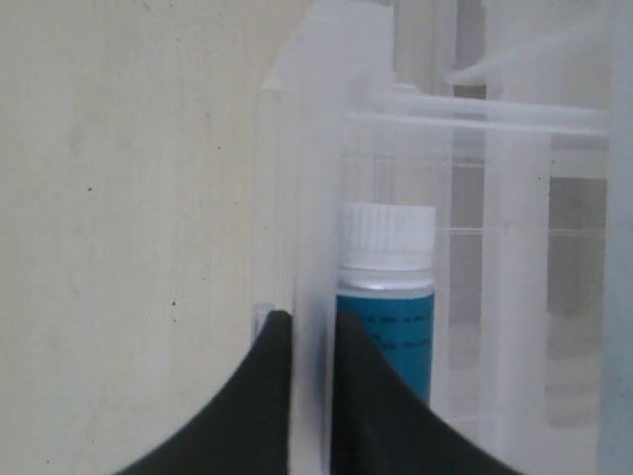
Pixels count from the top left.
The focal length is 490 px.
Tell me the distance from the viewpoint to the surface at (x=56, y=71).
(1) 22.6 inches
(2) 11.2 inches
2

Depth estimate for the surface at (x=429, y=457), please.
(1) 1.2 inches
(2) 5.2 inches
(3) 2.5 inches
3

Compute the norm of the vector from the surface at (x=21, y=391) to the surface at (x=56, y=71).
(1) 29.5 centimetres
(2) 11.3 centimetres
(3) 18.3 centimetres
3

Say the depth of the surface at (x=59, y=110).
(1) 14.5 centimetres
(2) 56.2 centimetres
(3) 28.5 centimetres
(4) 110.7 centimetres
3

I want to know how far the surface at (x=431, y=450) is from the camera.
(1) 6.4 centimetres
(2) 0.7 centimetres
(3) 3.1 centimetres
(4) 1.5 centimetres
1

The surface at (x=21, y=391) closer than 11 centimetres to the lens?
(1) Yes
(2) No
2

